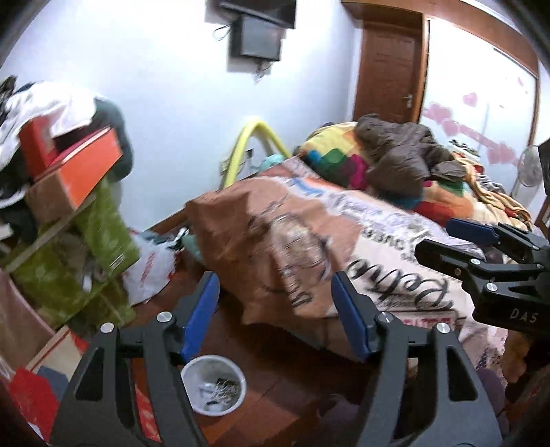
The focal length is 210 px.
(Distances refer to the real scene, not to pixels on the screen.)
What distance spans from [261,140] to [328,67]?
1296mm

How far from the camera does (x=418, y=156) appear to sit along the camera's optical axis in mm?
574

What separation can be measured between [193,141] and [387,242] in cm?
106.5

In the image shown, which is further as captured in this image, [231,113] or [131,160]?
[231,113]

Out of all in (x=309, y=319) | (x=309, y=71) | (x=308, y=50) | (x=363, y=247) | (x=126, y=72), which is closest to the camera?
(x=309, y=319)

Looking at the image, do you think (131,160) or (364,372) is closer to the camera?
(364,372)

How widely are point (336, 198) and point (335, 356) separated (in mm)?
579

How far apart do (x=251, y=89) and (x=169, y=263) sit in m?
1.166

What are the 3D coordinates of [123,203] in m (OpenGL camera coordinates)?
(-0.757, 0.090, -0.852)

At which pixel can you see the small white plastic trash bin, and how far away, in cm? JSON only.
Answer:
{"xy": [213, 385], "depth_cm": 53.4}

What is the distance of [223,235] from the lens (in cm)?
53.6

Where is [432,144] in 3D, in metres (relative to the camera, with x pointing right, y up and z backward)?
(0.620, 0.306, -0.622)

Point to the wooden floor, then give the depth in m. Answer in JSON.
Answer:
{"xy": [275, 395], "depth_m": 0.531}

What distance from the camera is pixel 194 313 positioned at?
0.084 meters

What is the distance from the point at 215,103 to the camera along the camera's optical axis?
1.044m

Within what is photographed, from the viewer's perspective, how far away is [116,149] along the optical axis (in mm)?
430

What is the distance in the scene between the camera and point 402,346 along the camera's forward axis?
0.163ft

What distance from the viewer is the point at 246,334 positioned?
720 millimetres

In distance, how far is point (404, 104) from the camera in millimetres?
2117
